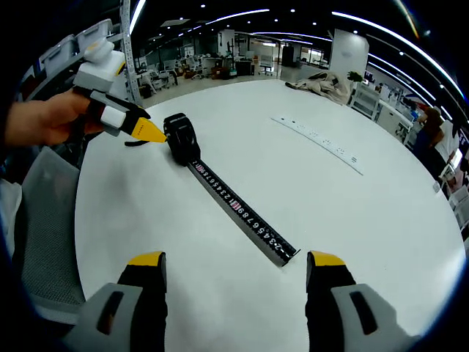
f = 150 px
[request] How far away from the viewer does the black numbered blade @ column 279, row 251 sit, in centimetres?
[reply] The camera is 16.6 cm from the black numbered blade @ column 279, row 251.
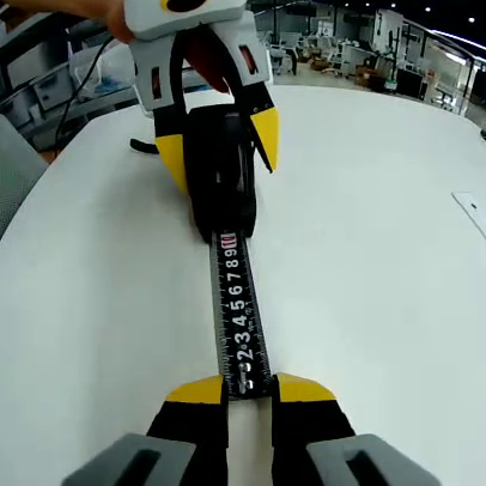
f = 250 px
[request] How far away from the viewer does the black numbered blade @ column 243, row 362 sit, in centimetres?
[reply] The camera is 11.6 cm from the black numbered blade @ column 243, row 362.
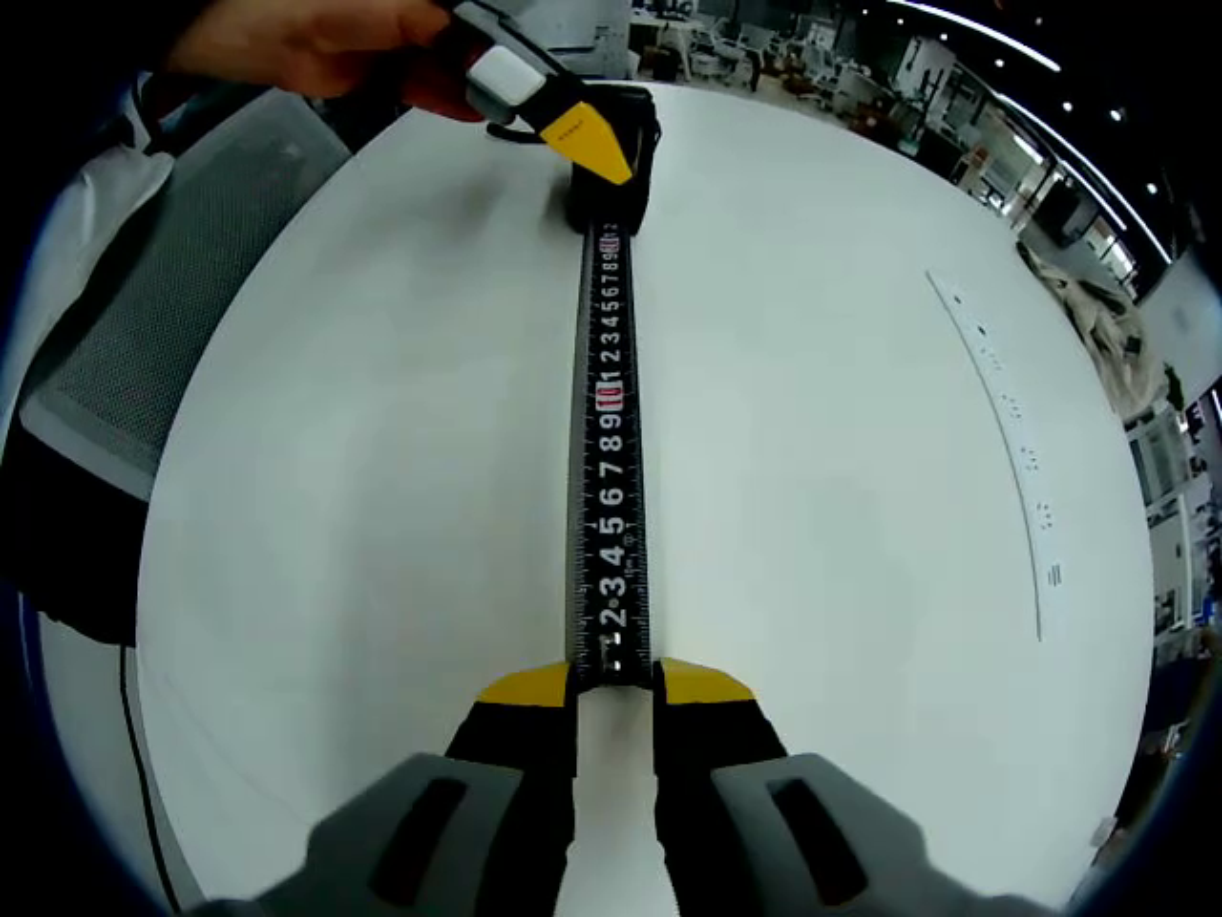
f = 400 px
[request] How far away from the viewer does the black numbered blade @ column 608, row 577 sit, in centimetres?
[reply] The camera is 12.2 cm from the black numbered blade @ column 608, row 577.
